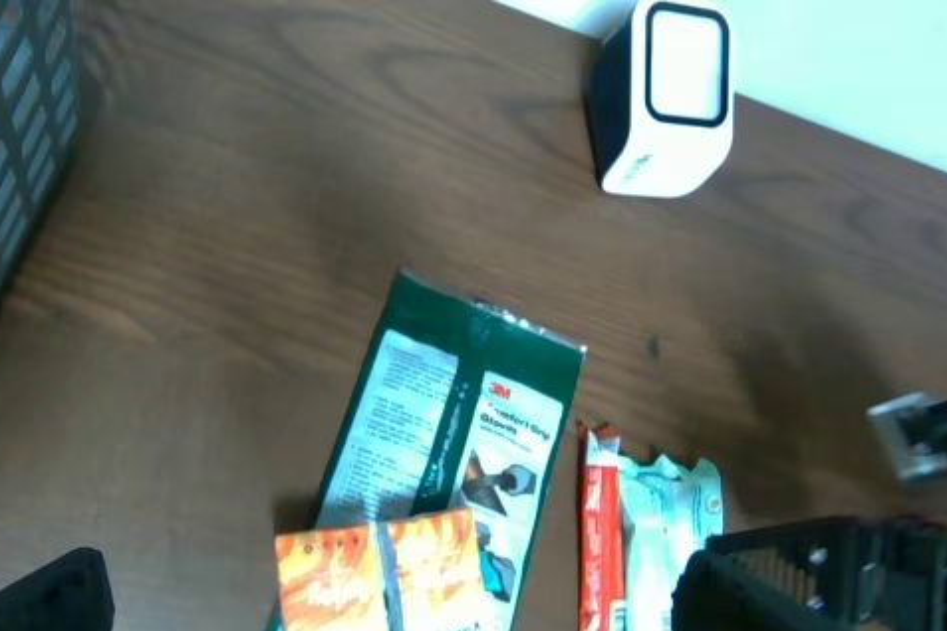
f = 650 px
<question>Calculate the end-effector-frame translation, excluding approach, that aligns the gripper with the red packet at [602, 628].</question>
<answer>right by 0.132 meters / down by 0.251 meters</answer>
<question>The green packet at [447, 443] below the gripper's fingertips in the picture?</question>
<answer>no</answer>
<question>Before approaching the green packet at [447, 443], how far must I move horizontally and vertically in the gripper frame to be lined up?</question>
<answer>right by 0.036 meters / down by 0.152 meters</answer>
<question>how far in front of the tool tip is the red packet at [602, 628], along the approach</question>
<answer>0.211 meters</answer>
